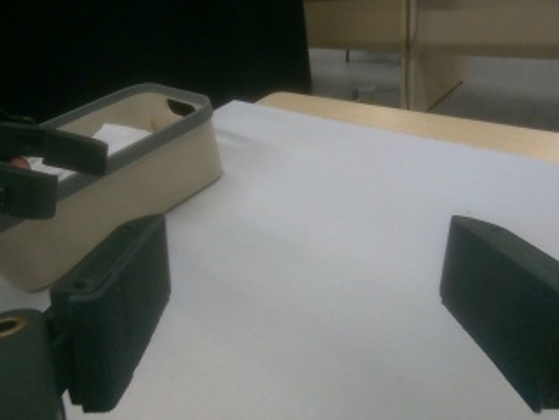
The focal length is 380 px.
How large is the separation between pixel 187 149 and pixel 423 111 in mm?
1762

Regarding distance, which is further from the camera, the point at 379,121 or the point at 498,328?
the point at 379,121

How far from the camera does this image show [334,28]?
6.127 ft

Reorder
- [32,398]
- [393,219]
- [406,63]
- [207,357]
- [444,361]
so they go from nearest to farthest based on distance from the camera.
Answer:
[32,398], [444,361], [207,357], [393,219], [406,63]

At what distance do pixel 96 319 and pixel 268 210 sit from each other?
0.322 metres

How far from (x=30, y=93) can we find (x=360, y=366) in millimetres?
1266

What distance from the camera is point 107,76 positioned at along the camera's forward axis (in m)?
1.249

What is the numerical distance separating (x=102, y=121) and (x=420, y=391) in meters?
0.483

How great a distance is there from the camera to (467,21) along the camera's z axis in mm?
1488

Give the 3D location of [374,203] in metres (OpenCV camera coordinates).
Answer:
(0.090, -0.006, 0.361)

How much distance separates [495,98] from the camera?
1.905m

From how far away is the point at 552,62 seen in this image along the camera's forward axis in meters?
2.119

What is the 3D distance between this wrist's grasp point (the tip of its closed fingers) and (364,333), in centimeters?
17.0

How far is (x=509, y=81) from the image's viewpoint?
203.7 centimetres

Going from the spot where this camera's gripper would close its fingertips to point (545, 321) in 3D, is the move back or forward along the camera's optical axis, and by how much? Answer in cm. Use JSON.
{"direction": "back", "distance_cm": 4.5}

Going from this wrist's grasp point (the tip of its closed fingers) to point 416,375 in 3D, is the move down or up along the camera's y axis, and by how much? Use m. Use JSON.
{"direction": "down", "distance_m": 0.092}

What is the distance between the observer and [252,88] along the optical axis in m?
1.553

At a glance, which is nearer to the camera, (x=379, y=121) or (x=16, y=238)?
(x=16, y=238)

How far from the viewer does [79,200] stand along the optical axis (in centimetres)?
33.4

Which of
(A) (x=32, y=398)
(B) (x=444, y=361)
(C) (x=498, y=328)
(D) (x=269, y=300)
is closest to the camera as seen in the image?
(A) (x=32, y=398)

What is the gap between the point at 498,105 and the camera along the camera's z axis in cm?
184.5

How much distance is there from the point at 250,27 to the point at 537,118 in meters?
1.311

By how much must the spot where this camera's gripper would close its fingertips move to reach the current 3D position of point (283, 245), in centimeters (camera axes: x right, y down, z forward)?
(-0.2, 2.5, 22.6)

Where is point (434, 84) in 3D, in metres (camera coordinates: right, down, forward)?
(0.766, -0.620, 1.896)

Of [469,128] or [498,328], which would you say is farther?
[469,128]

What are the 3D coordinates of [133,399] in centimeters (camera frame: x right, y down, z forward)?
(-9.6, 12.4, 24.5)

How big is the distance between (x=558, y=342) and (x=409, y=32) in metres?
1.811
